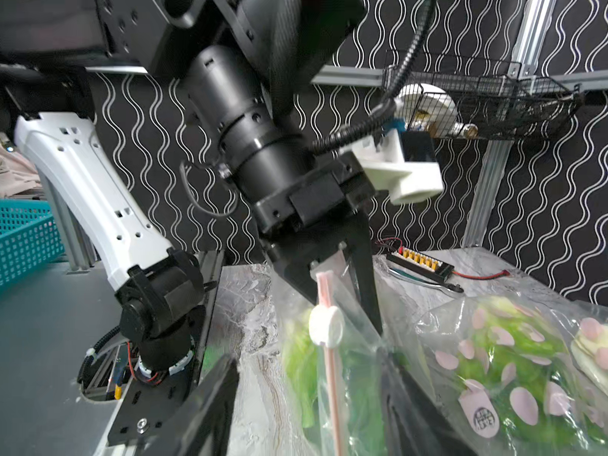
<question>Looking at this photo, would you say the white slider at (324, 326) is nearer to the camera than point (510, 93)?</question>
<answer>Yes.</answer>
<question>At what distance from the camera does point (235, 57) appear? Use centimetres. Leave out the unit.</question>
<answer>16.9</answer>
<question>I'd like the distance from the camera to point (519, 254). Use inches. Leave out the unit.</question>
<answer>25.4</answer>
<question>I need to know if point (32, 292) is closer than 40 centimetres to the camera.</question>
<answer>No.</answer>
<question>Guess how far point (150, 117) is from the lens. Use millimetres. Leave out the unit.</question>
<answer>518</answer>
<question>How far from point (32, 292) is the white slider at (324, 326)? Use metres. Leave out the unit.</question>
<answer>0.647</answer>
